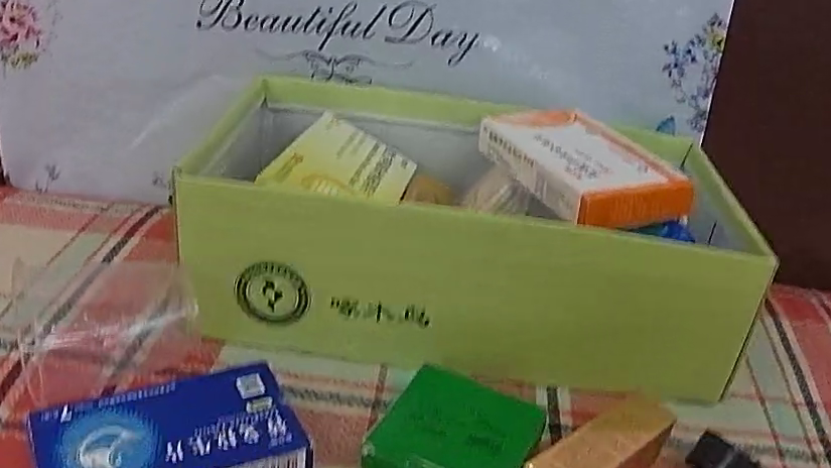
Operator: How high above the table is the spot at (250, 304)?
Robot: It's 1.0 inches up.
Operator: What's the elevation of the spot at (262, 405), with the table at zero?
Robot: Its height is 0.7 inches.
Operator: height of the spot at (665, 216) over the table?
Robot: Its height is 3.2 inches.
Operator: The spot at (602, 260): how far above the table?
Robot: It's 2.9 inches up.
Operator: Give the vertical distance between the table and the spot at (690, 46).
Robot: It's 5.7 inches up.
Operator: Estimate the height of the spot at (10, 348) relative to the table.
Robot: Its height is 0.0 inches.
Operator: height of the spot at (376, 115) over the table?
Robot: Its height is 2.7 inches.
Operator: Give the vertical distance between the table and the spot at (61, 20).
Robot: It's 4.5 inches up.
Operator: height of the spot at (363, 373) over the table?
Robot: Its height is 0.0 inches.
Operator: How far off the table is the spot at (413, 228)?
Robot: Its height is 3.0 inches.
